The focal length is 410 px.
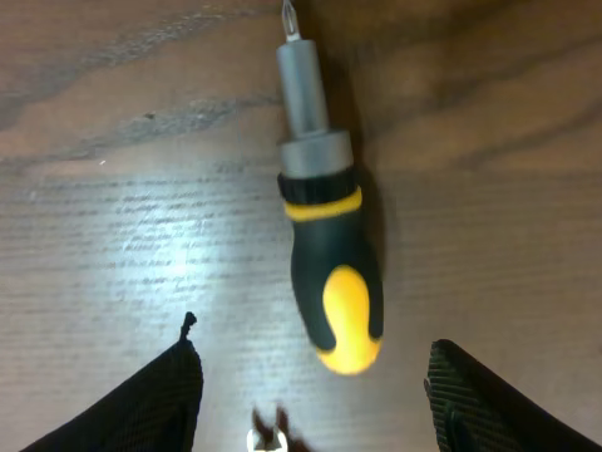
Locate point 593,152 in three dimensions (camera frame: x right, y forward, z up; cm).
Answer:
(9.9, 13.3, 2.5)

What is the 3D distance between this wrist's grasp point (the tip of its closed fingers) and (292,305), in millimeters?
67

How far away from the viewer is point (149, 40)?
0.121 m

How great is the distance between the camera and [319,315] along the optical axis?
0.129 meters

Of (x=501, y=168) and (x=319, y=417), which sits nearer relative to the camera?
(x=501, y=168)

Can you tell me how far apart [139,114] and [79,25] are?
2.9 centimetres

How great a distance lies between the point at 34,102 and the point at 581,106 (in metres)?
0.174

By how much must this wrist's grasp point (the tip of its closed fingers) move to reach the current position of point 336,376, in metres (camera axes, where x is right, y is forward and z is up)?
(0.013, 0.084, -0.032)

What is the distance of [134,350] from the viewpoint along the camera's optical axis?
174 mm

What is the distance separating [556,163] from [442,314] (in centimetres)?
7.0

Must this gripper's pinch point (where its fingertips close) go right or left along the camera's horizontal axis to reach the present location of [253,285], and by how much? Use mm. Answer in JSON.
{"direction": "left", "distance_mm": 21}

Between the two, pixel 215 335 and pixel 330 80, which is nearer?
pixel 330 80

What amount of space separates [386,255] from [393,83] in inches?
2.41

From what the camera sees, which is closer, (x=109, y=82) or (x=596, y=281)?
(x=109, y=82)

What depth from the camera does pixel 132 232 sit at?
0.149 m

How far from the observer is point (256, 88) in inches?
4.96

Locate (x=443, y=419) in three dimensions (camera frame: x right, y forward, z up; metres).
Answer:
(0.030, 0.085, -0.041)

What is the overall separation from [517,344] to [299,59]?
14.6cm

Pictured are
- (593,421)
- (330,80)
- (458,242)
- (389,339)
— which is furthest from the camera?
(593,421)

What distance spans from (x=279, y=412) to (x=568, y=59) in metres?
0.179

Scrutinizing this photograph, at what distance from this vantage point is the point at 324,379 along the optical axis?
7.08 inches

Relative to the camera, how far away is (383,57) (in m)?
0.121

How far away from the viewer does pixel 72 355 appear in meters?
0.176

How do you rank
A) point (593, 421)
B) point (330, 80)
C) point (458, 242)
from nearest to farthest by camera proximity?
point (330, 80) < point (458, 242) < point (593, 421)

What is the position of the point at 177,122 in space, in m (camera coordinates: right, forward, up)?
(-0.039, 0.131, 0.033)

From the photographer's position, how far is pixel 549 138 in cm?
13.1

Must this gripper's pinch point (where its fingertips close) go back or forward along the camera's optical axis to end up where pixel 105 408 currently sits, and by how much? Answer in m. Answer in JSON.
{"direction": "back", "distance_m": 0.031}
